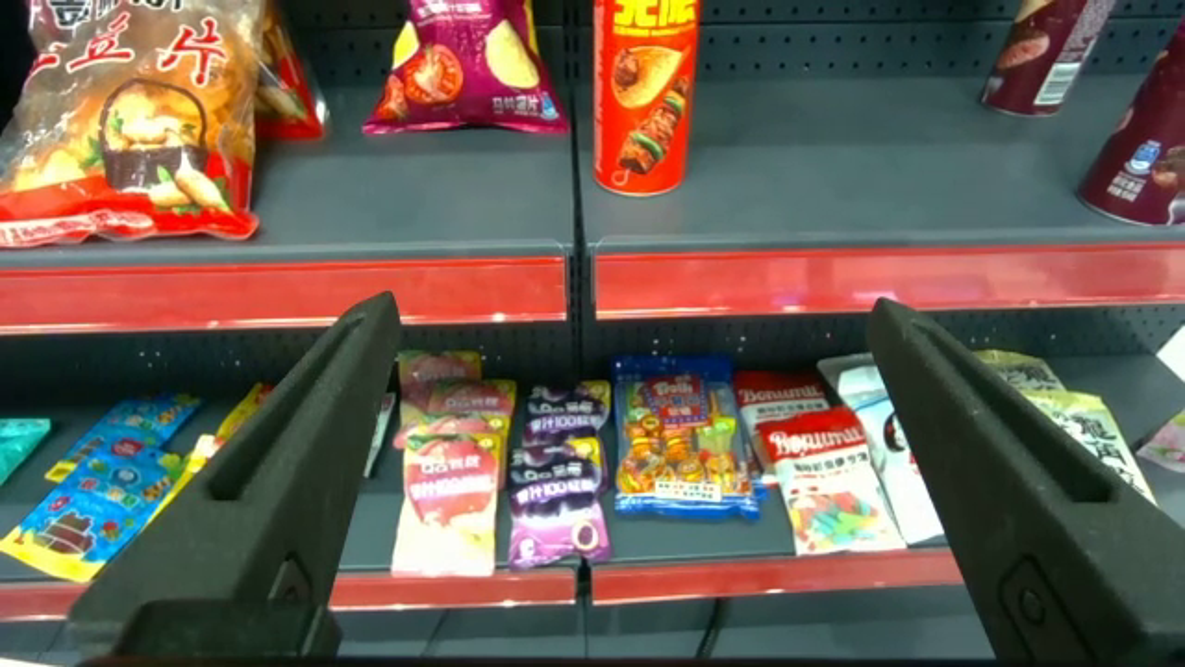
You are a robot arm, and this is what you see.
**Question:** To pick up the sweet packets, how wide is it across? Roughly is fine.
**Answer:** I'd estimate 15 centimeters.

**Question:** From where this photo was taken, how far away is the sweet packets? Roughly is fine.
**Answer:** Maybe 73 centimeters.

